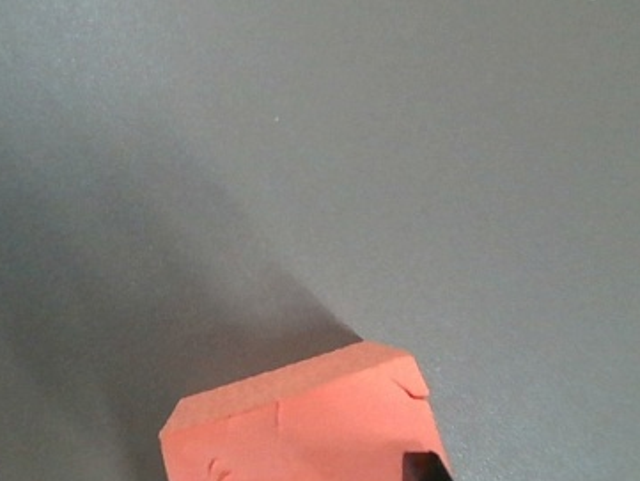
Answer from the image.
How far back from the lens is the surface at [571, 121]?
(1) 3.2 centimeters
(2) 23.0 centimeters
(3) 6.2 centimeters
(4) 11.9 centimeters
2
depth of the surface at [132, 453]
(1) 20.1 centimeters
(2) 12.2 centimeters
1
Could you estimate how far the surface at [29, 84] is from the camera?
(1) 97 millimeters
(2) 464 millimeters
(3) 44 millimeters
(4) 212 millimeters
4
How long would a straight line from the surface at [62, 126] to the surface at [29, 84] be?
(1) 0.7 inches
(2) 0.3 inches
1
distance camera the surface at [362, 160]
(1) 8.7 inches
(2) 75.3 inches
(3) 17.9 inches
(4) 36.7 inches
1
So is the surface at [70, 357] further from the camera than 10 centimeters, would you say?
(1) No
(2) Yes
2
